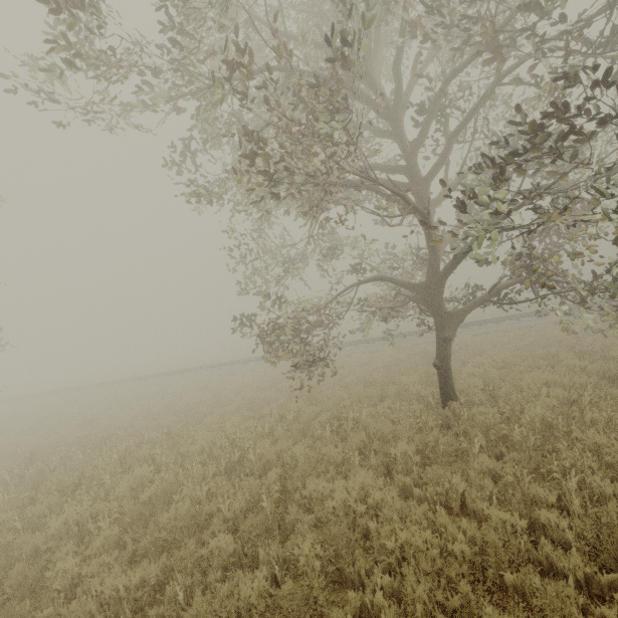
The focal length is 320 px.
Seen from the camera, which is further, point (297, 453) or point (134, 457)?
point (134, 457)

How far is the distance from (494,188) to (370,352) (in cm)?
1749

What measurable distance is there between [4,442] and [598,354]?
23552mm

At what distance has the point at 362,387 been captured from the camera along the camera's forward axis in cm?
1210

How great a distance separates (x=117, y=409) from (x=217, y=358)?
65.2 feet

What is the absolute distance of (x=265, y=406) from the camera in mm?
12149

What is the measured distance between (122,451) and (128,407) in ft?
29.1

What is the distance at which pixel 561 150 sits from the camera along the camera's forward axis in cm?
450

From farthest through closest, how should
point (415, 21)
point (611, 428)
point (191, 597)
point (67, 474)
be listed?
point (67, 474), point (415, 21), point (611, 428), point (191, 597)

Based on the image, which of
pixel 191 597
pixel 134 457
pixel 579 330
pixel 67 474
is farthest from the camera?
pixel 579 330

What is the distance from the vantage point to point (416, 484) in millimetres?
5984

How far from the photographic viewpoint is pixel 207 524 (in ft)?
19.4

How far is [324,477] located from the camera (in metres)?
6.36

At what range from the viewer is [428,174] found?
866 centimetres

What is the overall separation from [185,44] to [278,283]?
880cm

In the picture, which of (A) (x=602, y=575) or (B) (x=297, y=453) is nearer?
(A) (x=602, y=575)

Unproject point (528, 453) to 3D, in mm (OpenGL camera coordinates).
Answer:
(4097, -2705, -5999)

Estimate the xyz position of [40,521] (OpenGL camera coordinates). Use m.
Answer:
(-5.67, -4.49, -6.93)

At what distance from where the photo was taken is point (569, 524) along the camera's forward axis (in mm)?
4285

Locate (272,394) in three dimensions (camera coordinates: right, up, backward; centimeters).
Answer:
(-149, -355, -1344)

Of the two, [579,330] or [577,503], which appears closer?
[577,503]

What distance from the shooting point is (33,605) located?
16.2ft
